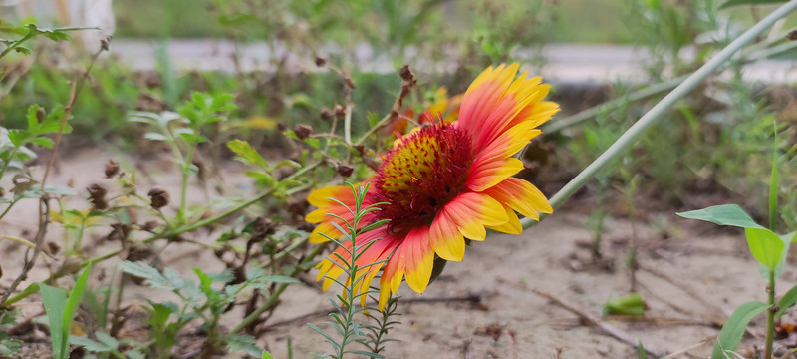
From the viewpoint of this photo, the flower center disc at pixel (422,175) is 19.1 cm away.
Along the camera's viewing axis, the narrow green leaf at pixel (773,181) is 19.2 cm out.
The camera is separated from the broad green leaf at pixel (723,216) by 17.8 cm.
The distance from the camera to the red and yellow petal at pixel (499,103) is 19.2 cm.
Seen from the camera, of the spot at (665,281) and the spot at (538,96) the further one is the spot at (665,281).
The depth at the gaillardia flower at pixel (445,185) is 18.9 cm.
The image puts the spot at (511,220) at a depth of 17.0 cm.
